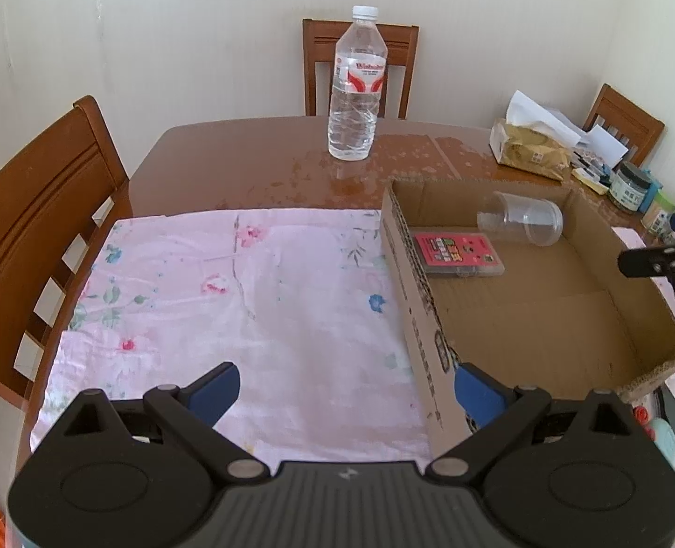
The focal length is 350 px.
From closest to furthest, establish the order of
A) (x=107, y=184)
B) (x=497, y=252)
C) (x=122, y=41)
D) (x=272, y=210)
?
(x=497, y=252) → (x=272, y=210) → (x=107, y=184) → (x=122, y=41)

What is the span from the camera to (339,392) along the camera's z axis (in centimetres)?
24.0

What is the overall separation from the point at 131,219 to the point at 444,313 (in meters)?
0.362

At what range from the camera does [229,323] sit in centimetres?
27.4

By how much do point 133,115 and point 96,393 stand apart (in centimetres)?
139.1

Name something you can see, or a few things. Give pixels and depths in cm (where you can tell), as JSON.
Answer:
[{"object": "bottle", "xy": [358, 82], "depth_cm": 39.0}, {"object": "pink case", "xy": [459, 254], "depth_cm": 31.5}, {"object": "box", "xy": [412, 297], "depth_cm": 24.7}, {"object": "bare pink cloth", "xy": [240, 297], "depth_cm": 29.3}, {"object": "clear cup", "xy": [522, 222]}]

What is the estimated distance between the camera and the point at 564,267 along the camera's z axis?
33.3cm

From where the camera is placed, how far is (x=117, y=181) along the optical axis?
0.434 metres

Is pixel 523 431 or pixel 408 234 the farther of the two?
pixel 408 234

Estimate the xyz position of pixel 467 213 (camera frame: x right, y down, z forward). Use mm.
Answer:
(140, -67, 354)

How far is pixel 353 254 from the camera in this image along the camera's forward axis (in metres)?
0.339

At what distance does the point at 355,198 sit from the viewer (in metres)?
0.411

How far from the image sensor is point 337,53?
0.383m

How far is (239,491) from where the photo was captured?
0.167ft

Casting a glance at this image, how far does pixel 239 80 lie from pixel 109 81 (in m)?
0.522

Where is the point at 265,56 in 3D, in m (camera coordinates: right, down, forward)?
(-0.252, -0.750, 1.011)

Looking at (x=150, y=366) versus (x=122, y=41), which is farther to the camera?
(x=122, y=41)

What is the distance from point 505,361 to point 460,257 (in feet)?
0.352
